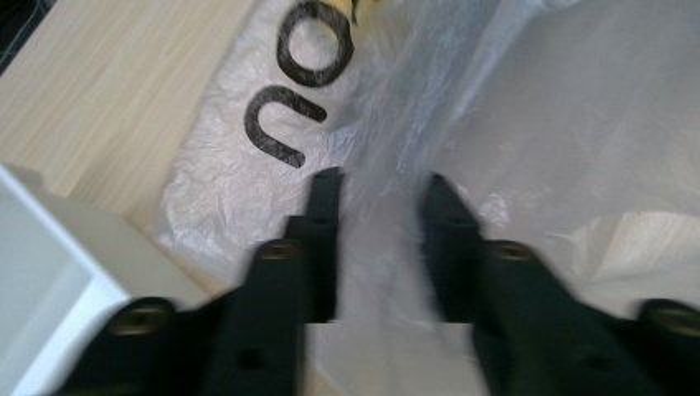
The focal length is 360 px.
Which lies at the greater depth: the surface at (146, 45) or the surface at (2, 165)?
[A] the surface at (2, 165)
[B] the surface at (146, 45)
B
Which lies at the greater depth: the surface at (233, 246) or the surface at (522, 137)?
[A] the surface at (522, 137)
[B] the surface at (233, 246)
B
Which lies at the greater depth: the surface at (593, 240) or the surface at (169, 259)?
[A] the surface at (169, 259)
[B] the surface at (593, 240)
A
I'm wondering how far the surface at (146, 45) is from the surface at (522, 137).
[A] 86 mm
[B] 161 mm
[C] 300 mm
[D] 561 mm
C
